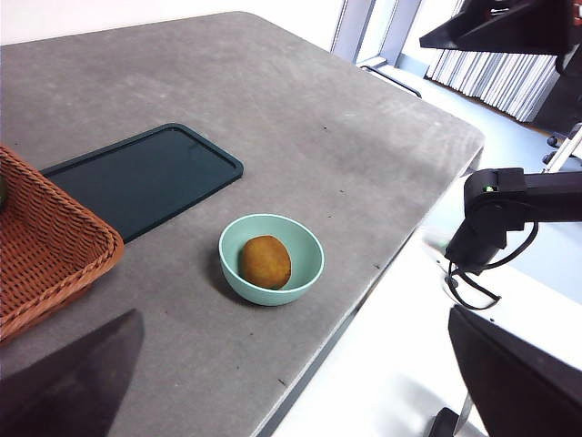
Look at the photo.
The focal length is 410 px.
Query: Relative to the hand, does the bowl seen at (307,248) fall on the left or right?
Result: Right.
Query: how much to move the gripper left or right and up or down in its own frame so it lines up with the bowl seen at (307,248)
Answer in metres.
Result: To line the gripper up with the bowl seen at (307,248) in its own frame, it should move 0.011 m to the right and 0.136 m down.
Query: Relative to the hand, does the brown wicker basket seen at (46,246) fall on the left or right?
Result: Left.
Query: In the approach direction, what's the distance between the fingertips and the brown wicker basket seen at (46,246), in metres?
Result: Roughly 0.307 m.
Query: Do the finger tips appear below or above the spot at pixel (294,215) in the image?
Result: In the image, the finger tips are below the spot at pixel (294,215).
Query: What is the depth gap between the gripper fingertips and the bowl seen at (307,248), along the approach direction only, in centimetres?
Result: 35.0 cm in the pointing direction.
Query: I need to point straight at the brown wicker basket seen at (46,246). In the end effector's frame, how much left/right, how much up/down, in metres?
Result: Move the gripper 0.273 m to the left and 0.114 m down.
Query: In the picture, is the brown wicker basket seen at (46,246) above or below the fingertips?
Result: In the picture, the brown wicker basket seen at (46,246) is above the fingertips.
